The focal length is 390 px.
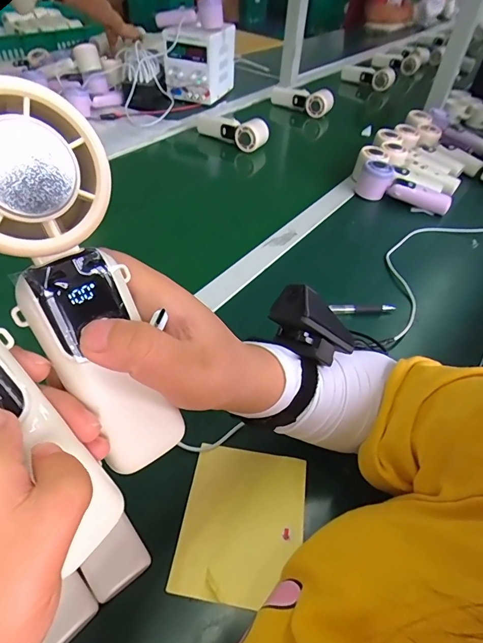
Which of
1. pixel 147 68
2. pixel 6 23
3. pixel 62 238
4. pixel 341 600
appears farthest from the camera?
pixel 6 23

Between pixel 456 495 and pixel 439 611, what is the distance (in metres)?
0.07

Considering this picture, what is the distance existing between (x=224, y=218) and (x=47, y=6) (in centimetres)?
150.9

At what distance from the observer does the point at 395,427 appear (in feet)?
0.92

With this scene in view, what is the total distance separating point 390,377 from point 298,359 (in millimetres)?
104

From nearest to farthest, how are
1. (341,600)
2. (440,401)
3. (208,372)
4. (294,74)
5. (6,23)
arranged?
(208,372) < (341,600) < (440,401) < (294,74) < (6,23)

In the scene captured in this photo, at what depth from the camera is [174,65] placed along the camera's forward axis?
39.08 inches

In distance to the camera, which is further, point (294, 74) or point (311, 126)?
point (294, 74)

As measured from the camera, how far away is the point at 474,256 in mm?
625

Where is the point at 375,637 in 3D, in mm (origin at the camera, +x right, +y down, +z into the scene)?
(66, 156, 190)

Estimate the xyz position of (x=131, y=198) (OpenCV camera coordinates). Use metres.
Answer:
(-0.319, -0.356, 1.116)

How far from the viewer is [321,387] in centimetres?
26.9

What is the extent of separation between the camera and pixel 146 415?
0.609ft

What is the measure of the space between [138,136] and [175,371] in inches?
33.76

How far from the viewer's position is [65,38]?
4.361ft

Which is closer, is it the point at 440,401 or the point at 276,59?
the point at 440,401

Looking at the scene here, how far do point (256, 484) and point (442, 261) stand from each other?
460 millimetres

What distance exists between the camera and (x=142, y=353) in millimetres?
152

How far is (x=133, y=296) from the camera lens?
0.591 feet

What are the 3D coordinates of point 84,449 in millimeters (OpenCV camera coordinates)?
(-67, 55, 166)

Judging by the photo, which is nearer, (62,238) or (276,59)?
(62,238)

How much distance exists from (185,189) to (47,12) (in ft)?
4.32

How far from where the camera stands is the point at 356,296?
0.59 m
